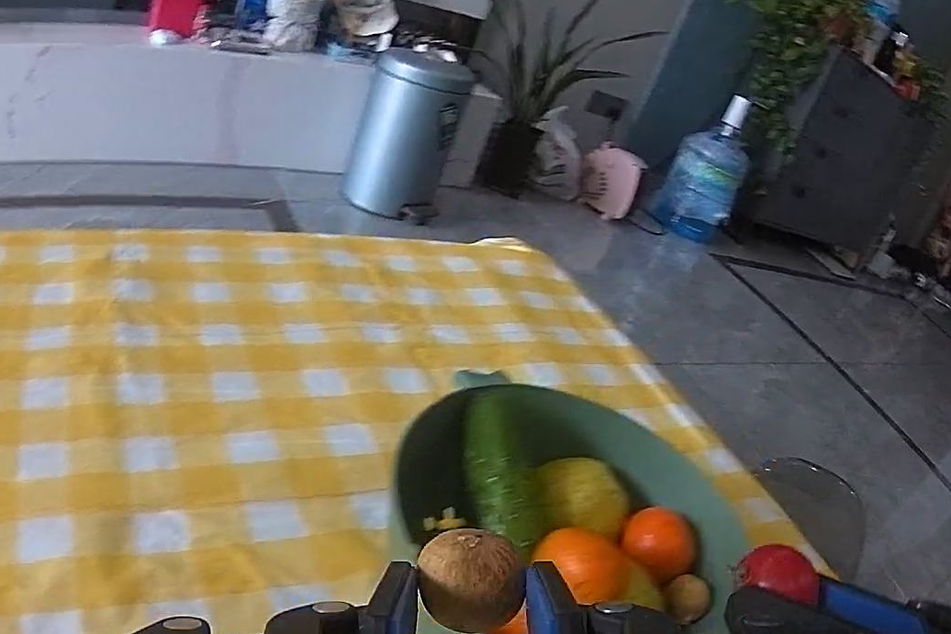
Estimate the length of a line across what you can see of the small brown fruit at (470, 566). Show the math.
Real size ~ 2.3 cm
Edge pixels: (465, 633), (474, 528)
Size in the image = sqrt((474 - 465)**2 + (633 - 528)**2) = 105 px
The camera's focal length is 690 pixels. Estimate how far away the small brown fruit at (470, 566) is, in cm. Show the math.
Distance = focal length * real size / size in the image = 690 * 2.3 / 105 = 15.1 cm
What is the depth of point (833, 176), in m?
2.70
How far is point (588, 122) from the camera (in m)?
2.38
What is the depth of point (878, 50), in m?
2.49
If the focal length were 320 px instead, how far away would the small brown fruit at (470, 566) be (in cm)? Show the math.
Distance = focal length * real size / size in the image = 320 * 2.3 / 105 = 7.0 cm
